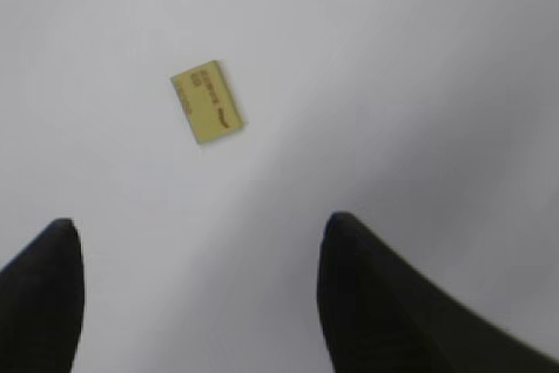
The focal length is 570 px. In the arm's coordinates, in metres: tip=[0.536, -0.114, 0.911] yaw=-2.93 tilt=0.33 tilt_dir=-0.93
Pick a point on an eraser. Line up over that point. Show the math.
Eraser: at (206, 101)
Spot straight below the gripper: (238, 158)
Offset right in the image ≈ -0.013 m
Offset up in the image ≈ 0.025 m
Image right, in the arm's axes = (cos(yaw), sin(yaw)) = (cos(-2.93), sin(-2.93)) = (-0.978, -0.210)
Image up, in the arm's axes = (-sin(yaw), cos(yaw)) = (0.210, -0.978)
Move = offset right × image right + offset up × image up = -0.013 × (-0.978, -0.210) + 0.025 × (0.210, -0.978) = (0.018, -0.022) m
New position = tip + move = (0.536, -0.114) + (0.018, -0.022) = (0.554, -0.136) m
Distance to move = √(0.018² + (-0.022)²) = 0.028 m
Already lined up (within 0.02 m)? 0.028 ≥ 0.02, so no
